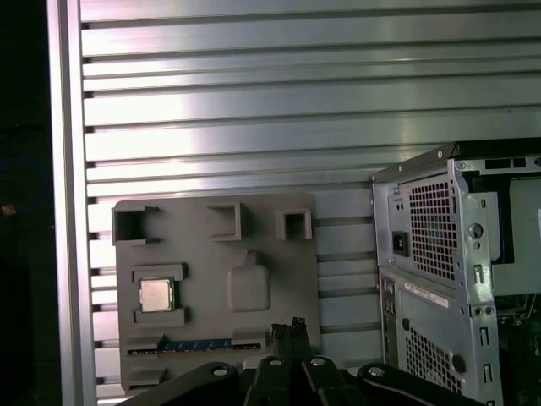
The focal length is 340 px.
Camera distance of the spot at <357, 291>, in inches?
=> about 14.8 in
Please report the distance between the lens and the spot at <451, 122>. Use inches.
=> about 15.2 in
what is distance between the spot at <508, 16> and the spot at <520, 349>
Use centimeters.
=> about 38.1 cm
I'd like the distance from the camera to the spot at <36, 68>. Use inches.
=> about 48.4 in
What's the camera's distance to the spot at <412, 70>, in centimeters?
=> about 38.6 cm
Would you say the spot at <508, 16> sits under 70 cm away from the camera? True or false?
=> true
